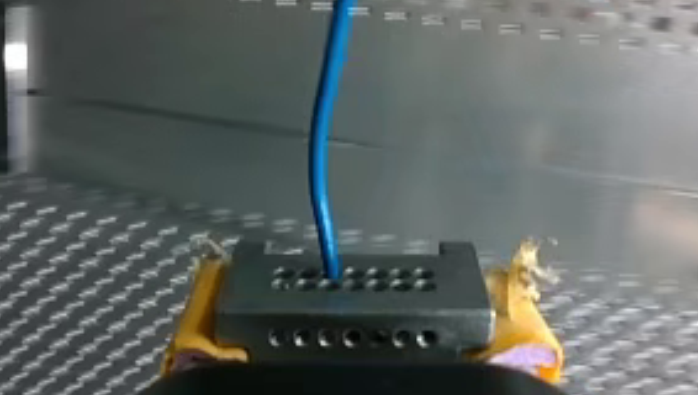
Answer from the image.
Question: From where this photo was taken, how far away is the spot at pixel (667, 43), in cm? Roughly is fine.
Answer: around 38 cm

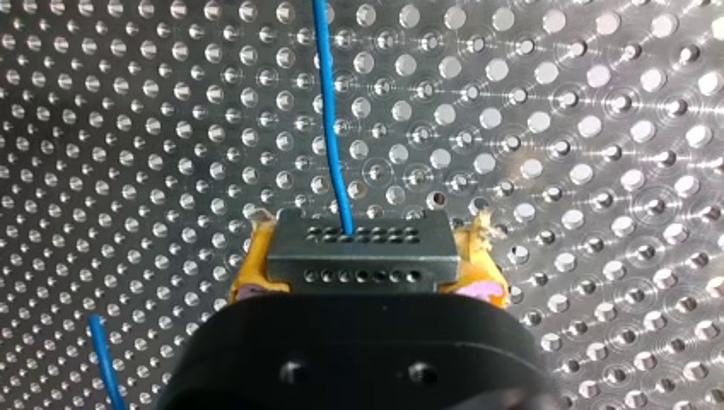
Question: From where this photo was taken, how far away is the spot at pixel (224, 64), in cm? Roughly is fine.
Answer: around 26 cm

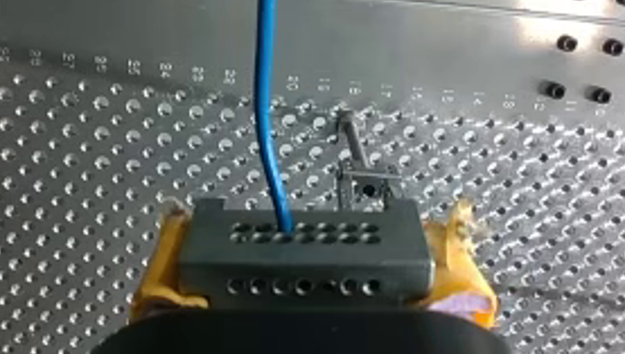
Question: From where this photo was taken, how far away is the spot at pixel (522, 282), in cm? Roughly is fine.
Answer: around 49 cm

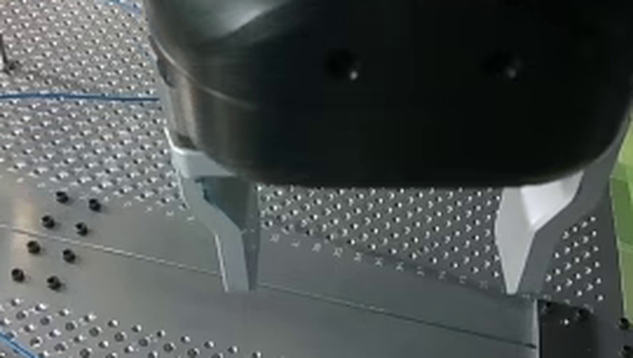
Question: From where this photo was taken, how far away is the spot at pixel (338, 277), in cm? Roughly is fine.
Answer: around 64 cm

